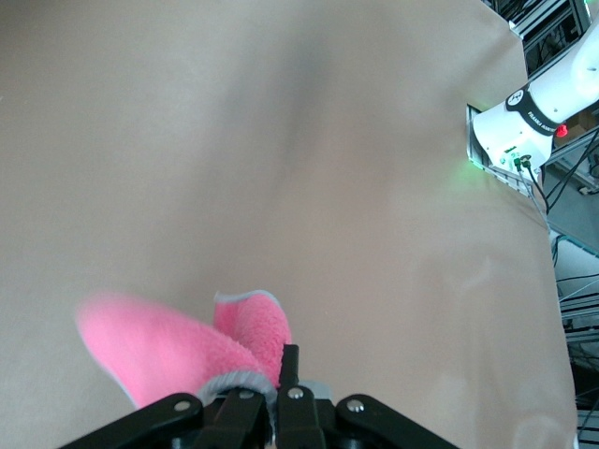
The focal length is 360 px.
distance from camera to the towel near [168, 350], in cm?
15.4 cm
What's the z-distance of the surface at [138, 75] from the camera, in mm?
538 mm
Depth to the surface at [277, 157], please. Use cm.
59.7 cm
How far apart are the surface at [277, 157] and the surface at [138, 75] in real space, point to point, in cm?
24.1 cm
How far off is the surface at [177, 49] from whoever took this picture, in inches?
23.2 in
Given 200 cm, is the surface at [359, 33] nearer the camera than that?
Yep
